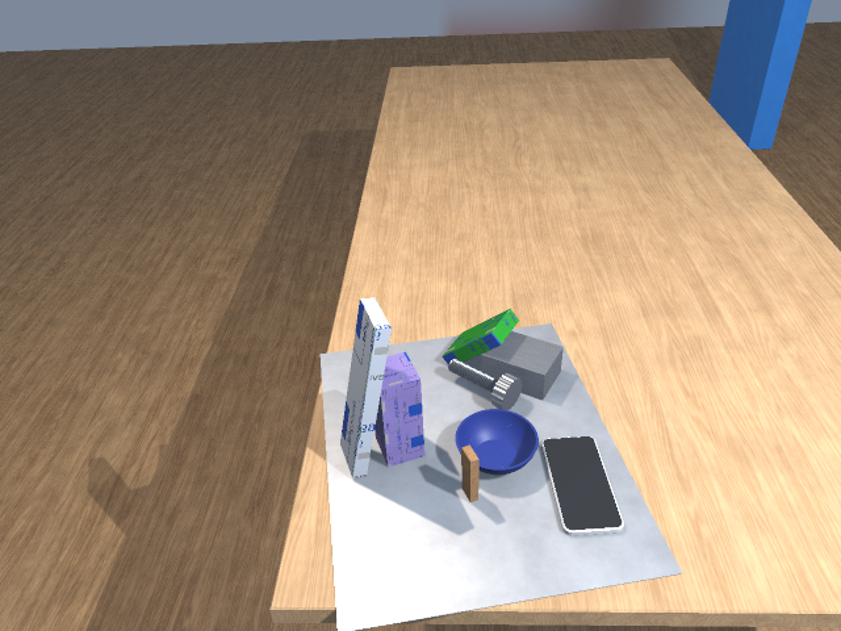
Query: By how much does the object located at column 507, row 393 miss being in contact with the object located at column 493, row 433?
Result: 20 millimeters
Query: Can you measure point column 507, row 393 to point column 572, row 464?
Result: 125 millimeters
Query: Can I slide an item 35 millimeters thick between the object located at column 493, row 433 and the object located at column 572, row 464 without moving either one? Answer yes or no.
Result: no
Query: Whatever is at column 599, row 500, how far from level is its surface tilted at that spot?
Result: 0°
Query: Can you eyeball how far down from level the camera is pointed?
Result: 36°
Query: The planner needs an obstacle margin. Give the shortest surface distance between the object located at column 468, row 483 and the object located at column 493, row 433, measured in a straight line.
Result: 6 millimeters
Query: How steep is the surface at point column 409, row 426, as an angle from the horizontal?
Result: 90°
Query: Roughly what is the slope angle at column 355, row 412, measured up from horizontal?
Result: 78°
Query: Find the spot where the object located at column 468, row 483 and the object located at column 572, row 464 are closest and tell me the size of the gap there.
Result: 89 millimeters
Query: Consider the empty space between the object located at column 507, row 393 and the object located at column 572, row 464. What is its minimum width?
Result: 69 millimeters
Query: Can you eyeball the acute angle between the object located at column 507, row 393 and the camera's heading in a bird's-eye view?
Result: 48°
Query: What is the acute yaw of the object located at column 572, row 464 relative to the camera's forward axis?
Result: 1°
